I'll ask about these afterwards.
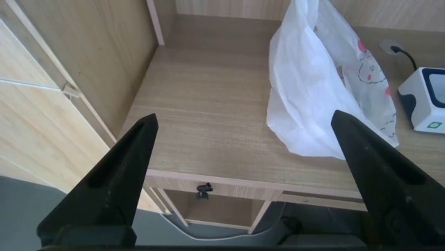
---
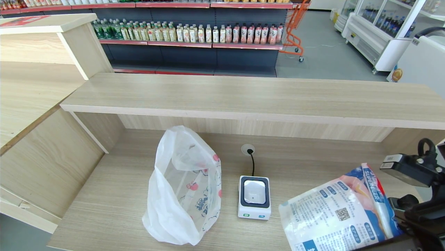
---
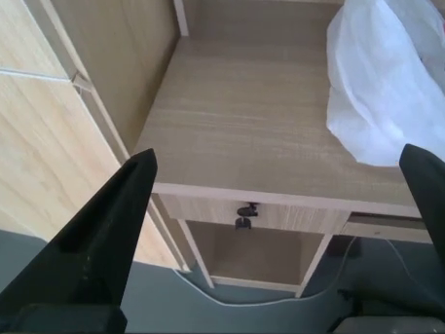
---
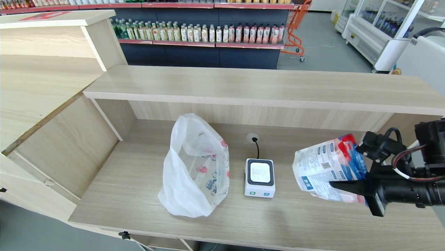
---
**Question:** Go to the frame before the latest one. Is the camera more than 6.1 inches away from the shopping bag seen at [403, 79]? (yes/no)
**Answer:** Yes

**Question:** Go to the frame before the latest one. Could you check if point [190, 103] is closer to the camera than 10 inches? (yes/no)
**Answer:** No

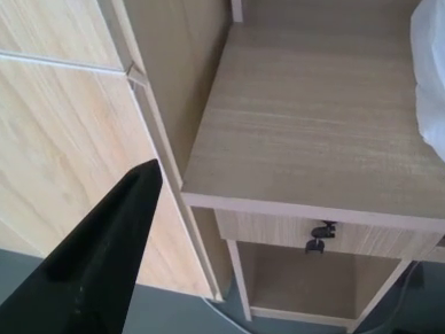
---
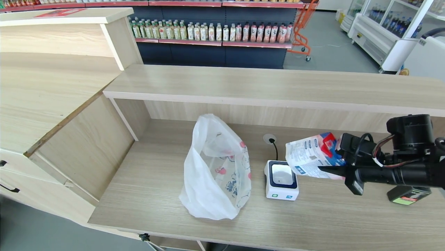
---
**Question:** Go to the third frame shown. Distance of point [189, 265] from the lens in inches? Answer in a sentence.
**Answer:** Point [189, 265] sits about 39 inches away.

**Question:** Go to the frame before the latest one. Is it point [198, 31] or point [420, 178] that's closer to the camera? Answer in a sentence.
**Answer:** Point [420, 178] is nearer.

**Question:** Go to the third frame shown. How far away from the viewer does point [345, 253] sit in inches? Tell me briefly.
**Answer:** About 41 inches.

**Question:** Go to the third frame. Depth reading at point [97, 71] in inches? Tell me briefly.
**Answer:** Estimated at 16 inches.

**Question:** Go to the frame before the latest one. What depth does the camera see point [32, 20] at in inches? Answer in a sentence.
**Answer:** Its depth is about 14 inches.

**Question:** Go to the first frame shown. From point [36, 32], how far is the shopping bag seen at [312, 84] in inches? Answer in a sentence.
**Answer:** It's about 15 inches.

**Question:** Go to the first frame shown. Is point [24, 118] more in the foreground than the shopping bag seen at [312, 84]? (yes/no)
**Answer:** No

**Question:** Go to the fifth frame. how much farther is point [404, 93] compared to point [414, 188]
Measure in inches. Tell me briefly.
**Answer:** 3 inches more distance.

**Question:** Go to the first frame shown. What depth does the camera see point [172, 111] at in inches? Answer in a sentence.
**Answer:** I'd estimate 17 inches.

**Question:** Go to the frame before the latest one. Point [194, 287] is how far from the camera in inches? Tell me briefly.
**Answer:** Estimated at 36 inches.

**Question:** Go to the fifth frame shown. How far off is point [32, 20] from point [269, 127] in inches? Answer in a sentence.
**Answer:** I get 10 inches.

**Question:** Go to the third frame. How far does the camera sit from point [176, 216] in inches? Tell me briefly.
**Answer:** Depth: 21 inches.

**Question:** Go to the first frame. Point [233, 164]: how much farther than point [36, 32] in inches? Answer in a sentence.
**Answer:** The gap is 4 inches.

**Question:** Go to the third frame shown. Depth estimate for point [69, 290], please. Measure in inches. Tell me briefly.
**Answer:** 3 inches or so.

